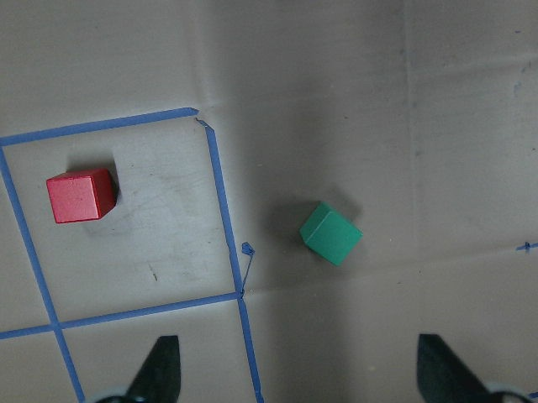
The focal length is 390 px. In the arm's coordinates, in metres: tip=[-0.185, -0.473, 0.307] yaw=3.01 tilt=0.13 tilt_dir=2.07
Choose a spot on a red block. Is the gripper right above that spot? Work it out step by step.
Red block: at (81, 195)
Spot straight below the gripper: (262, 193)
Gap right in the picture ≈ -0.193 m
Gap up in the picture ≈ 0.015 m
Picture right, in the arm's axes = (cos(yaw), sin(yaw)) = (cos(3.01), sin(3.01)) = (-0.991, 0.131)
Picture up, in the arm's axes = (-sin(yaw), cos(yaw)) = (-0.131, -0.991)
Move = gap right · picture right + gap up · picture up = -0.193 · (-0.991, 0.131) + 0.015 · (-0.131, -0.991) = (0.189, -0.040) m
New position = tip + move = (-0.185, -0.473) + (0.189, -0.040) = (0.004, -0.513) m
Distance to move = √(0.189² + (-0.040)²) = 0.193 m
Lined up (within 0.02 m)? 0.193 ≥ 0.02, so no
